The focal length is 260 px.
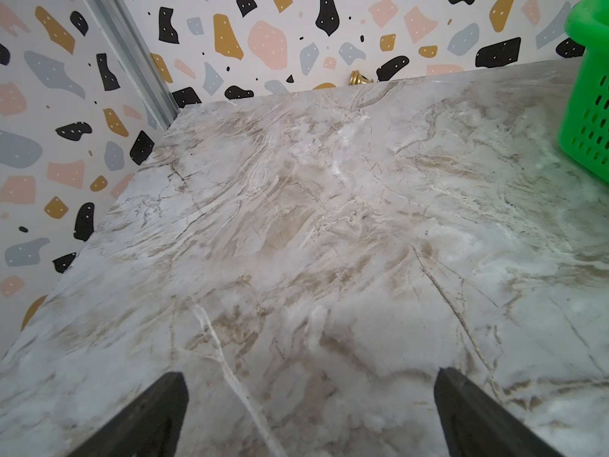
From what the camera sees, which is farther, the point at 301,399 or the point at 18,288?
the point at 18,288

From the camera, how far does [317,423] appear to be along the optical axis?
0.142 metres

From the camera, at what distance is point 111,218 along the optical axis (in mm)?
286

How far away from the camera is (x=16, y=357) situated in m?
0.200

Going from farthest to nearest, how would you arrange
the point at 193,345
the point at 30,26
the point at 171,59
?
the point at 171,59, the point at 30,26, the point at 193,345

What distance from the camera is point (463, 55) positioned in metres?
0.370

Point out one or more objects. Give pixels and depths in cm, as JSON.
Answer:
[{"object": "small gold knob", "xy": [360, 76], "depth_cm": 39.1}]

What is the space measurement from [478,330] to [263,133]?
1.003 ft

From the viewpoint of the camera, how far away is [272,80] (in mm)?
417

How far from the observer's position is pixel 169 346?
0.606 ft

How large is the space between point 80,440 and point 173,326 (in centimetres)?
7.4

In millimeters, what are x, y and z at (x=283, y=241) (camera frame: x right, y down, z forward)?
(-18, 11, 226)

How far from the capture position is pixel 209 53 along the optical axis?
40.0 centimetres

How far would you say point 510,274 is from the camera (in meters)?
0.174

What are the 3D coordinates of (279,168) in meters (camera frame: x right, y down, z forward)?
(-0.028, -0.062, 0.291)

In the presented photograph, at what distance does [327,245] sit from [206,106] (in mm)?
335

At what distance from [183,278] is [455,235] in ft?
0.743
